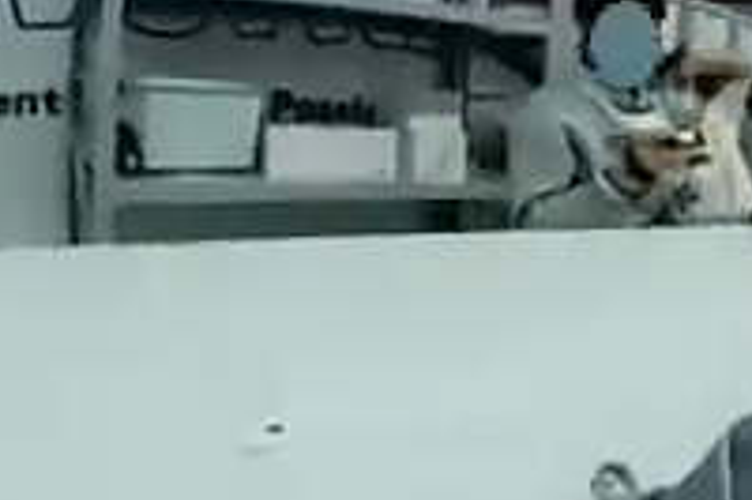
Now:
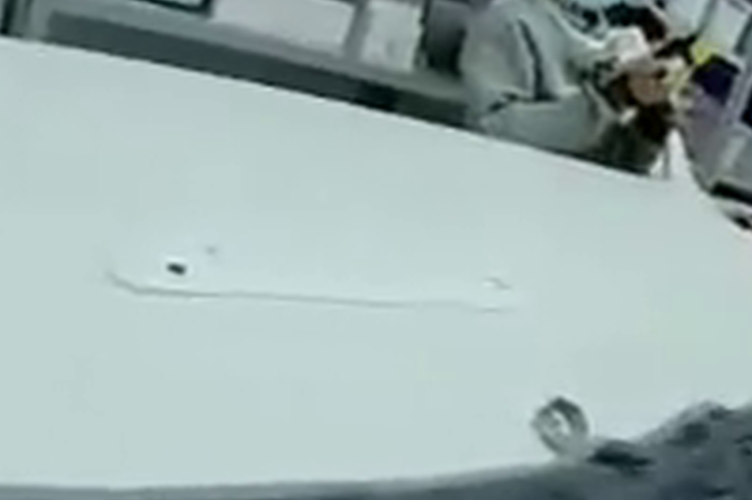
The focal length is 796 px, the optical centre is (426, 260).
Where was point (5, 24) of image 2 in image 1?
[73, 225]
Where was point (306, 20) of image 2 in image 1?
[355, 155]
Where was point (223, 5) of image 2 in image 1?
[274, 160]
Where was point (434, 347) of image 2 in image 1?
[498, 445]
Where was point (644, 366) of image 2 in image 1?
[689, 408]
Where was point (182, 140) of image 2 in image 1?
[258, 312]
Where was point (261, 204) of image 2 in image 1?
[336, 355]
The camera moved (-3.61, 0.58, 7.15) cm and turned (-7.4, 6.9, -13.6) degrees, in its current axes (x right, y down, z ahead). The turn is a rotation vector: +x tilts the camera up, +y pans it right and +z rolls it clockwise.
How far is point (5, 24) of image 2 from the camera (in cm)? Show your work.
In image 1: (73, 225)
Lens distortion: too large to triangulate
Depth by eye ≈ 214.7 cm
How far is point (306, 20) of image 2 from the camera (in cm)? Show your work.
In image 1: (355, 155)
Lens distortion: too large to triangulate
Depth by eye ≈ 240.5 cm
